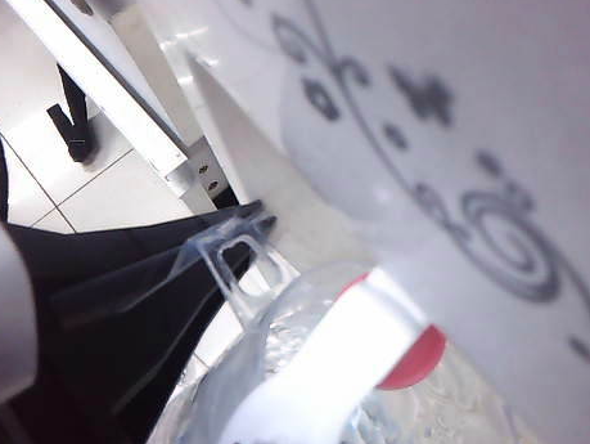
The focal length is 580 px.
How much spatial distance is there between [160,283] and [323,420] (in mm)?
79

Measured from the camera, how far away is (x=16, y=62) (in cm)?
122.4

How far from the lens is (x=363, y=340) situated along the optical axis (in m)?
0.098

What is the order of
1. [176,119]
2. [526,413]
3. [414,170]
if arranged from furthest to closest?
[176,119], [526,413], [414,170]

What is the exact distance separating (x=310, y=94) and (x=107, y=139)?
112.8 centimetres

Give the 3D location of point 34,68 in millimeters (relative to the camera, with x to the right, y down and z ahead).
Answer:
(-540, -317, 1211)

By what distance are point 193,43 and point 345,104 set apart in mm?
41

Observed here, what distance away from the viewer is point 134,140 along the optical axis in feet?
1.340

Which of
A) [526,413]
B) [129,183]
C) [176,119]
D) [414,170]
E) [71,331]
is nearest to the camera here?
[414,170]

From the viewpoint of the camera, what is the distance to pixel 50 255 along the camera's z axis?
0.153 m

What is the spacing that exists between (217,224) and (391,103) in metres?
0.119

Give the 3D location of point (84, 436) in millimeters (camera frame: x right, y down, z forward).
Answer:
(-49, 50, 138)

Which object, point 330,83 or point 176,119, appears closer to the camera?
point 330,83

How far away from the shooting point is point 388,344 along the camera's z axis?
0.099 m

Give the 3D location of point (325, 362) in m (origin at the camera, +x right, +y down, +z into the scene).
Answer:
(0.005, 0.023, 0.096)

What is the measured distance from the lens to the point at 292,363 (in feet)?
0.321

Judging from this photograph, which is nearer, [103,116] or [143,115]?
[143,115]

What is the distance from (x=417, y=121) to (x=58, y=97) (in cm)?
124.9

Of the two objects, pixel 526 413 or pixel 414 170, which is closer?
pixel 414 170

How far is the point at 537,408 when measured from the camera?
0.252ft

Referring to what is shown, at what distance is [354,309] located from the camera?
0.329 ft

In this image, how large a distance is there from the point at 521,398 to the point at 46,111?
1.170 m

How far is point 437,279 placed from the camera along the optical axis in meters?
0.078
